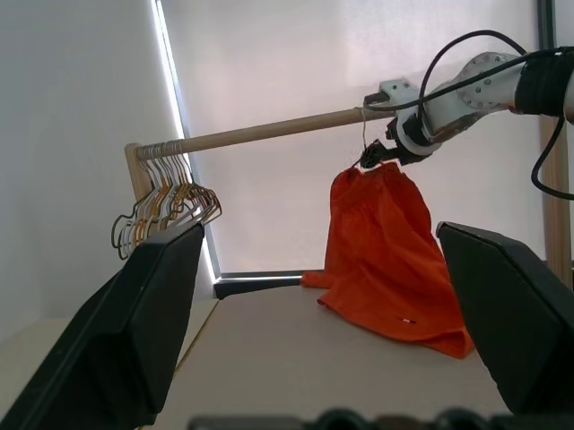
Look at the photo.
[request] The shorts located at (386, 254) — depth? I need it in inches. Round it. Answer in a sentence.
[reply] The shorts located at (386, 254) have a depth from the camera of 21 inches.
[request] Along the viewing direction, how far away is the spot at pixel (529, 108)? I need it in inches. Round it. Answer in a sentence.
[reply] The scene depth at the spot at pixel (529, 108) is 14 inches.
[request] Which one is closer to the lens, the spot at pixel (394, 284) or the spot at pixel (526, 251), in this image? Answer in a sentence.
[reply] The spot at pixel (394, 284) and the spot at pixel (526, 251) differ in depth, and the closer of them is the spot at pixel (526, 251).
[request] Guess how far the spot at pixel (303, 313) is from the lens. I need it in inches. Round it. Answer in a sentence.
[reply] The spot at pixel (303, 313) is at a depth of 23 inches.
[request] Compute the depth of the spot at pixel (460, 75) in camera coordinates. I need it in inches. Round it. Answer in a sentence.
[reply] Seen from the camera, the spot at pixel (460, 75) lies at a depth of 15 inches.
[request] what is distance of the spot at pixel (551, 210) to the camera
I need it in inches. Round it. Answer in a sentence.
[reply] The distance from the camera to the spot at pixel (551, 210) is 24 inches.
